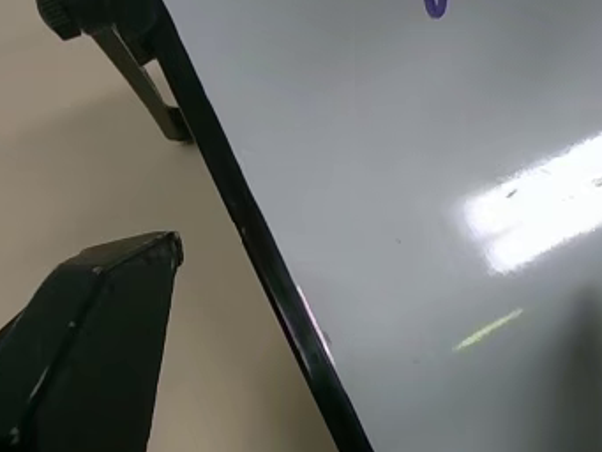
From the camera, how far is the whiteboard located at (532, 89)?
The camera is 0.129 metres from the whiteboard located at (532, 89).

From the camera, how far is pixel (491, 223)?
The camera is 0.123 metres from pixel (491, 223).

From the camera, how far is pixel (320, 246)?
The camera is 0.126 metres from pixel (320, 246).

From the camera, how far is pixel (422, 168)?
The camera is 0.127 metres from pixel (422, 168).

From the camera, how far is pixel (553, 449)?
The camera is 0.112 metres from pixel (553, 449).

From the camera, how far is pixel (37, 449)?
The camera is 0.064 metres from pixel (37, 449).

